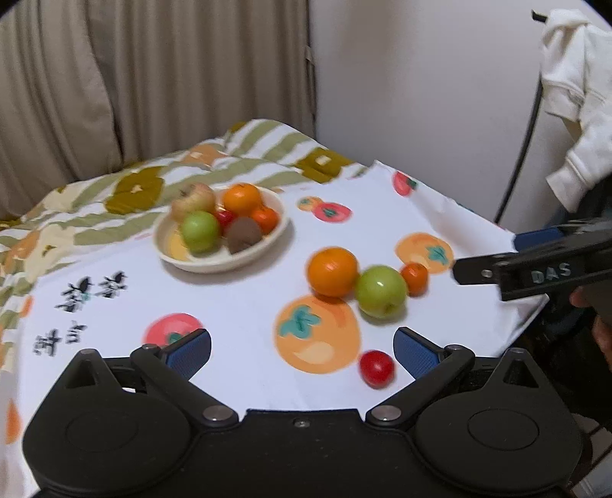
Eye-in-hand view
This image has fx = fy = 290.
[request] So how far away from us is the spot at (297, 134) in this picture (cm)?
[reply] 110.4 cm
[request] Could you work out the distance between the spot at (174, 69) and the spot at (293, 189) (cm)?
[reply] 91.0 cm
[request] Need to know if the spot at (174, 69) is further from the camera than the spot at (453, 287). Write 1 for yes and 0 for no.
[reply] 1
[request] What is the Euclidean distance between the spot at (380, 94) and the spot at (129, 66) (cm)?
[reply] 111.0 cm
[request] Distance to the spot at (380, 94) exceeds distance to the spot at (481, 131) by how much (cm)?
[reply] 30.4 cm
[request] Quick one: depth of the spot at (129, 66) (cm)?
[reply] 85.9 cm
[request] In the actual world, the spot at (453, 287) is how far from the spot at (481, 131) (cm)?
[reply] 64.6 cm
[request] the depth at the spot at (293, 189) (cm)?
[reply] 84.7 cm
